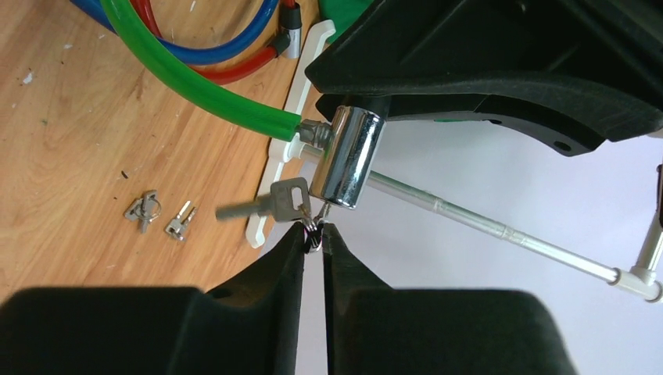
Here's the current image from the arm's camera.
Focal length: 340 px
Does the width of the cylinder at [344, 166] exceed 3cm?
No

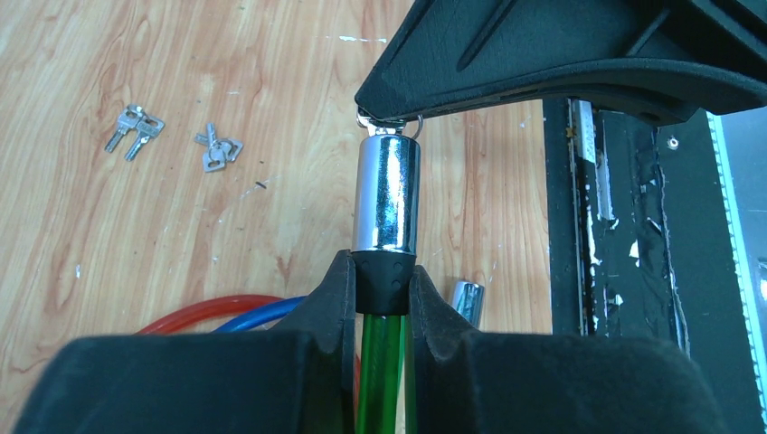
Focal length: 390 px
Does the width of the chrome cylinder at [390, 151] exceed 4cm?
No

